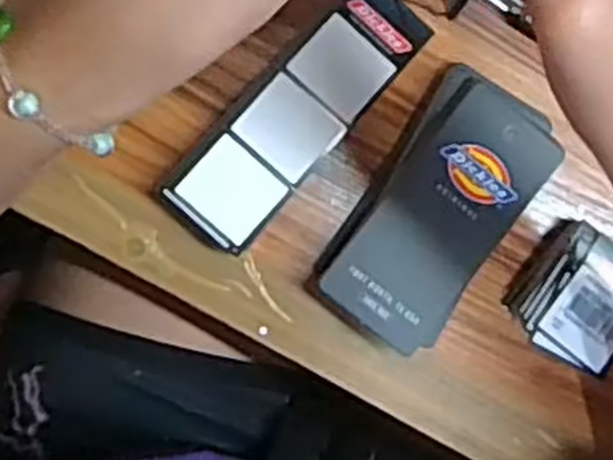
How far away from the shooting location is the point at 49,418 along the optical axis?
1.617 feet

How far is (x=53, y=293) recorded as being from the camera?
0.488 m

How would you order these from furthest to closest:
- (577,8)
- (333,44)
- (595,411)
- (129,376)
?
1. (129,376)
2. (595,411)
3. (333,44)
4. (577,8)

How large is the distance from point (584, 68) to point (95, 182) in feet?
0.763

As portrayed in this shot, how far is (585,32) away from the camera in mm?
211

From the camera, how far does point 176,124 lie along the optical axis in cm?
39.5

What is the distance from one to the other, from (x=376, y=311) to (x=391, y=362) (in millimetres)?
36

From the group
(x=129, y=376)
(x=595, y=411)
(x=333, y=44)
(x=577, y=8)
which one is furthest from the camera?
(x=129, y=376)

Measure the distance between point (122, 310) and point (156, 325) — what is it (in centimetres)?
1.8

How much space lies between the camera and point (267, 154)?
0.376m

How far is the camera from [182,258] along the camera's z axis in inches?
15.66

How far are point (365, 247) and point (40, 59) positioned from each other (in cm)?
17.9

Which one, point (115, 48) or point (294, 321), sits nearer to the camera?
point (115, 48)

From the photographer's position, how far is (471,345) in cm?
41.2

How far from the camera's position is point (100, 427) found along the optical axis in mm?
497

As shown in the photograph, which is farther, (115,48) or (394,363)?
(394,363)

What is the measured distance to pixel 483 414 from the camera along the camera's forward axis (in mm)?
412

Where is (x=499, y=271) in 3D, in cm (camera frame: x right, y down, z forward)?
(8.5, 1.8, 41.3)

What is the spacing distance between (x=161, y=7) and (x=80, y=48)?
2.5cm

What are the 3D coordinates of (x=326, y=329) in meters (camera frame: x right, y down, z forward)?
(0.009, 0.042, 0.406)

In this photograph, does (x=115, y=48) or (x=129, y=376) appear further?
(x=129, y=376)

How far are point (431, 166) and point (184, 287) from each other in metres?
0.115

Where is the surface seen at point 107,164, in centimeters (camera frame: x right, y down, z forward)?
(-8.2, -2.7, 39.0)
